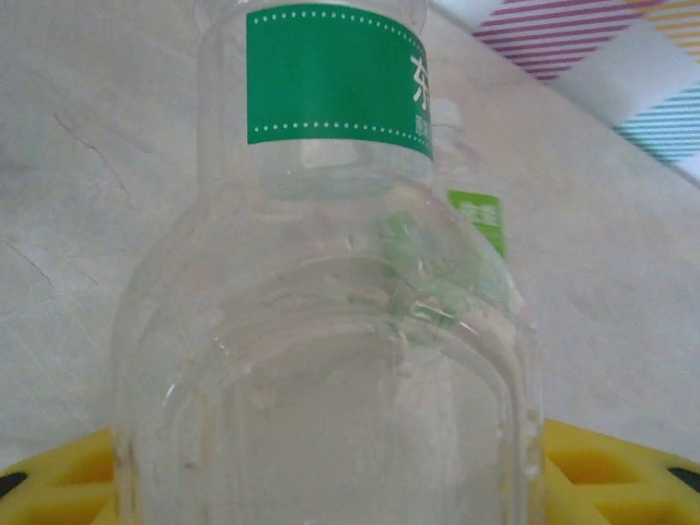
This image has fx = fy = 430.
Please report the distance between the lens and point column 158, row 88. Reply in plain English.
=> From where the picture was taken, point column 158, row 88 is about 23.1cm away.
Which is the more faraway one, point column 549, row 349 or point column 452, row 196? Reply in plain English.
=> As for point column 549, row 349 and point column 452, row 196, the farther away is point column 549, row 349.
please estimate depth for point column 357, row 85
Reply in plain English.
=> The depth of point column 357, row 85 is 7.0cm.
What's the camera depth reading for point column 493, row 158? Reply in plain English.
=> From the lens, point column 493, row 158 is about 32.8cm away.
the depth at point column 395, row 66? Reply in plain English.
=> From where the picture was taken, point column 395, row 66 is about 7.4cm away.
